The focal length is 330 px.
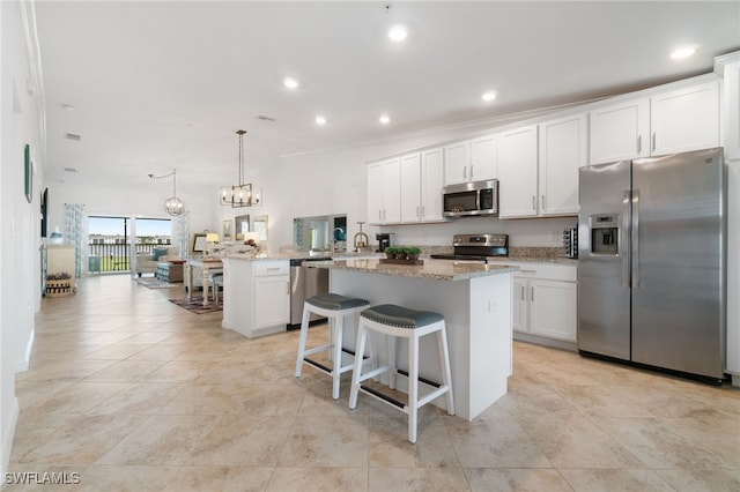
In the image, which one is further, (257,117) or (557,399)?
(257,117)

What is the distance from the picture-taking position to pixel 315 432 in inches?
72.5

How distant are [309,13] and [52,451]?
3047 millimetres

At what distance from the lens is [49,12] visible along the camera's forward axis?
2.34 metres

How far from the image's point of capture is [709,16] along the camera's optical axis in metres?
2.29

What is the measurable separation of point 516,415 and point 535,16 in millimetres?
2735

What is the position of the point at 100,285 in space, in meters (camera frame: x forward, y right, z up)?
(7.75, -6.43, -0.95)

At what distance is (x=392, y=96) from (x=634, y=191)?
2.53 m

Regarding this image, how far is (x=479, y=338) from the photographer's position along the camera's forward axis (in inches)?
79.5

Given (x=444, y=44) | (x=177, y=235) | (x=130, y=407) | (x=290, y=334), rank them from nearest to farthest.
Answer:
(x=130, y=407)
(x=444, y=44)
(x=290, y=334)
(x=177, y=235)

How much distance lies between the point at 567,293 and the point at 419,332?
217cm

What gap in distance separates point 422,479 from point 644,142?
3360mm

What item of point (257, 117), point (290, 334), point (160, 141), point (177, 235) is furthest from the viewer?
point (177, 235)

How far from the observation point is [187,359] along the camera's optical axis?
116 inches

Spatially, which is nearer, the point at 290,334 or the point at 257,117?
the point at 290,334

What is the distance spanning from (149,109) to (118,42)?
5.41 ft

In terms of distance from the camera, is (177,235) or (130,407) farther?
(177,235)

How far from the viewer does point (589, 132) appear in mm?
3236

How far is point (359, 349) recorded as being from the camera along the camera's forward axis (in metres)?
2.00

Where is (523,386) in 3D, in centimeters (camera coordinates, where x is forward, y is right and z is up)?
(245, 115, -106)

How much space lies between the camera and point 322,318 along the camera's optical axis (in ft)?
14.3

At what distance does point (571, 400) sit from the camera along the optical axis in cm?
224

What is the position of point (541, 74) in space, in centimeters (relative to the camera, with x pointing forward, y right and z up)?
(313, 165, 165)
